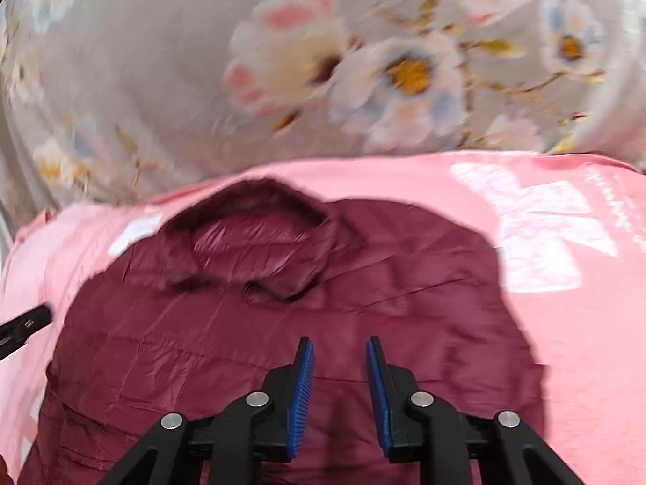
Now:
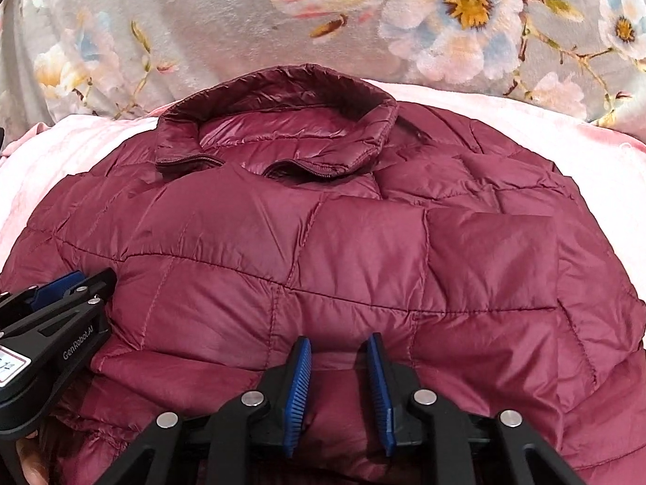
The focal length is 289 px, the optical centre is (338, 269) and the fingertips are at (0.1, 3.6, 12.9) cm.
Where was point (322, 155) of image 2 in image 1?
[282, 274]
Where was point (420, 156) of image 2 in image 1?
[359, 261]
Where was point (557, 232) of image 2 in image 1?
[456, 323]
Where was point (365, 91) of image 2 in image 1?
[312, 206]
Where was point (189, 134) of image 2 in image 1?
[184, 244]
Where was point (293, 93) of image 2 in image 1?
[260, 201]
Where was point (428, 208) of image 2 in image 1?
[357, 314]
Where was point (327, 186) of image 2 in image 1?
[286, 302]
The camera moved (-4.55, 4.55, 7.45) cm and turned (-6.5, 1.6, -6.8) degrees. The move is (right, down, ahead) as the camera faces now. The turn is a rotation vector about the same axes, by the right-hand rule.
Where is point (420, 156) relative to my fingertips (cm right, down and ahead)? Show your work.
Same point in image 1: (359, 261)
Lens distortion: too large to triangulate
Estimated depth ≈ 19.1 cm
Right of the camera ≈ 5.9 cm
Down from the camera ≈ -8.1 cm
From the fingertips = (right, down, depth) - fingertips = (5.9, -8.1, 19.1) - (0.1, 3.6, 12.9) = (5.8, -11.7, 6.2) cm
Would closing now pinch that exact spot? no
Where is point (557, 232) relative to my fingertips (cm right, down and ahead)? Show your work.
Same point in image 1: (456, 323)
Lens distortion: too large to triangulate
Estimated depth ≈ 12.5 cm
Right of the camera ≈ 12.2 cm
Down from the camera ≈ -2.0 cm
From the fingertips = (right, down, depth) - fingertips = (12.2, -2.0, 12.5) - (0.1, 3.6, 12.9) = (12.1, -5.6, -0.4) cm
Would closing now pinch that exact spot? no
